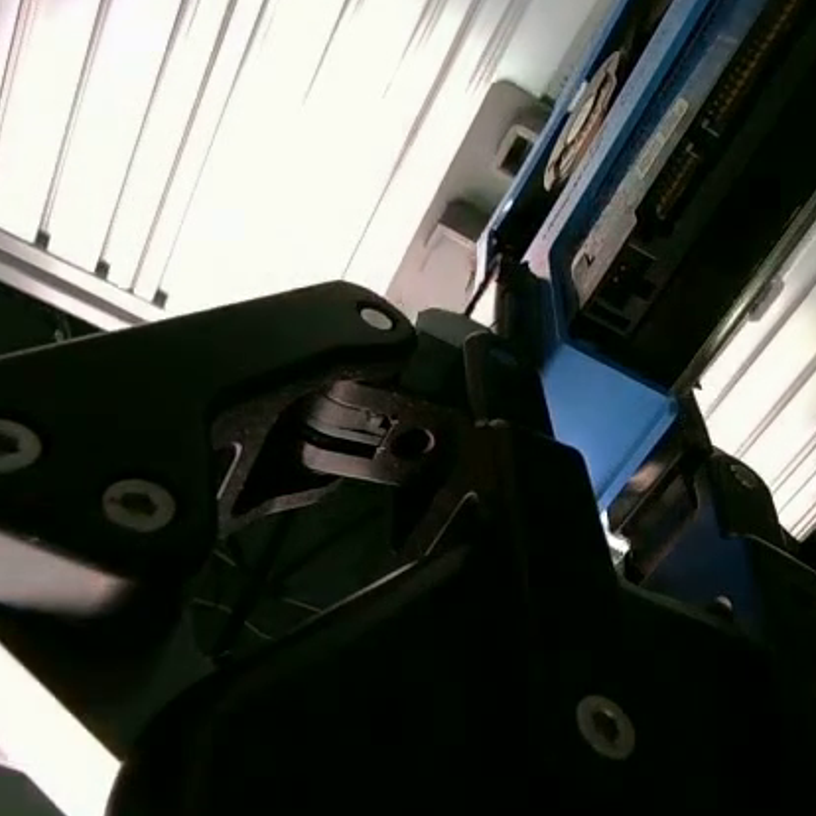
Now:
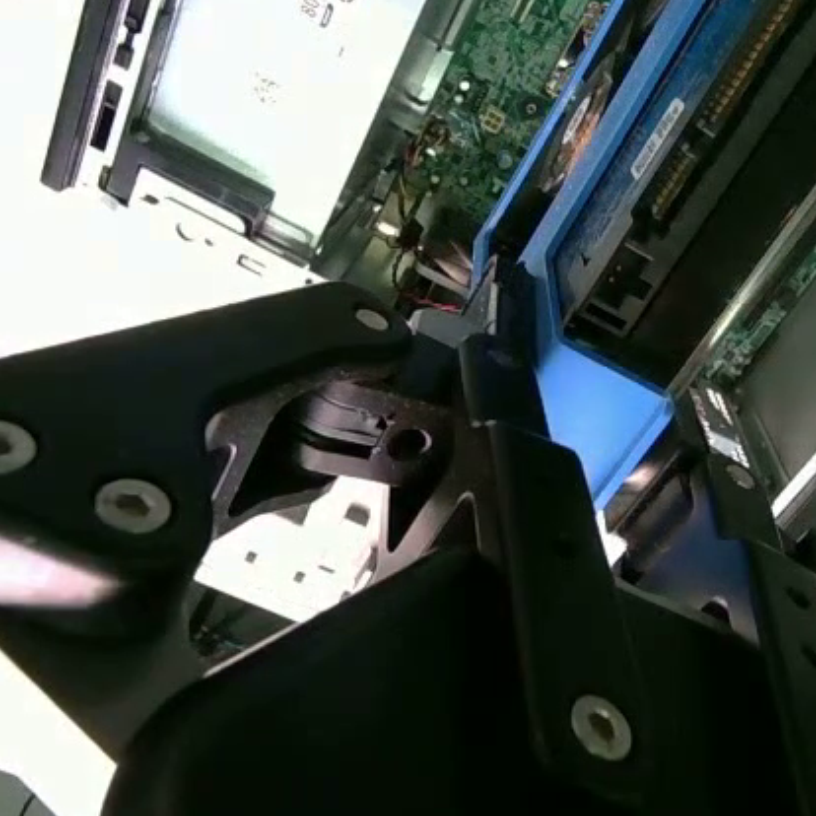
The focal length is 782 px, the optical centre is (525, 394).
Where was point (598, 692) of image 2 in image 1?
on the gripper
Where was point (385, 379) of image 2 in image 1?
on the gripper
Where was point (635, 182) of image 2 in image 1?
moved
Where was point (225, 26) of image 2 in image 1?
out of view
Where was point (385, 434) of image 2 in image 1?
moved
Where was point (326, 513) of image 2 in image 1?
hidden
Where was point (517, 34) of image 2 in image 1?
out of view
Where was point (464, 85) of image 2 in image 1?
out of view
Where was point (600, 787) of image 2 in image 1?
on the gripper
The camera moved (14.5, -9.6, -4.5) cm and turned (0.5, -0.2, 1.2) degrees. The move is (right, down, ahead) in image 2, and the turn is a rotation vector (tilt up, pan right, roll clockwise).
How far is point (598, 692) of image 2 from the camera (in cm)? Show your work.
In image 1: it moves with the camera, so can't triangulate
Depth ≈ 6.8 cm
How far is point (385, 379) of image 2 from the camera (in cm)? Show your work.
In image 1: it moves with the camera, so can't triangulate
Depth ≈ 10.9 cm
